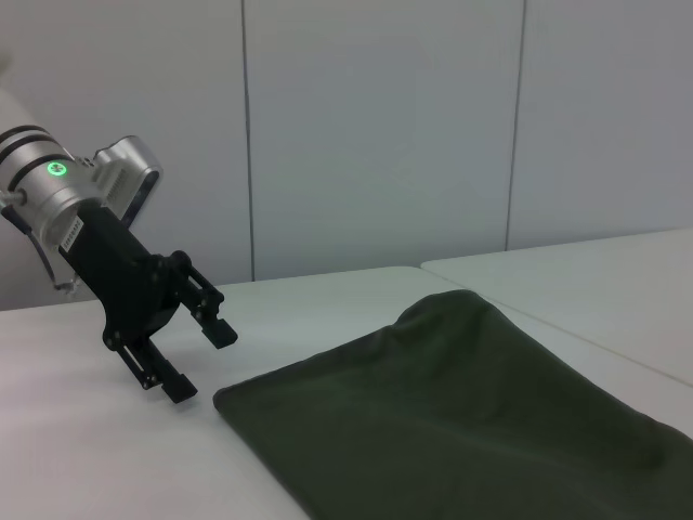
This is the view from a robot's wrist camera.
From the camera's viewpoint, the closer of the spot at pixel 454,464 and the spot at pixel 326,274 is the spot at pixel 454,464.
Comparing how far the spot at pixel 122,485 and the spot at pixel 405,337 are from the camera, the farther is the spot at pixel 405,337.
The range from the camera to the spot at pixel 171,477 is 395 mm.
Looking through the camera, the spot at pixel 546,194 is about 1035 mm away.
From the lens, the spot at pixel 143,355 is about 472 mm away.
